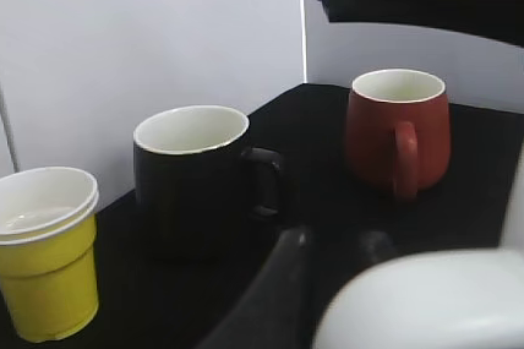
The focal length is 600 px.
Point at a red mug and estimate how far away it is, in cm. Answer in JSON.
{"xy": [399, 127], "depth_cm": 46.0}
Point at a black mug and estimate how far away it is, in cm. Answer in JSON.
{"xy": [191, 176], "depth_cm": 39.4}
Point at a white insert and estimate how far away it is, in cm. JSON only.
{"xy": [31, 200], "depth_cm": 37.0}
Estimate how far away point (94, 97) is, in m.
0.465
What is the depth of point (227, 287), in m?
0.392
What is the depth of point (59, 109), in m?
0.438
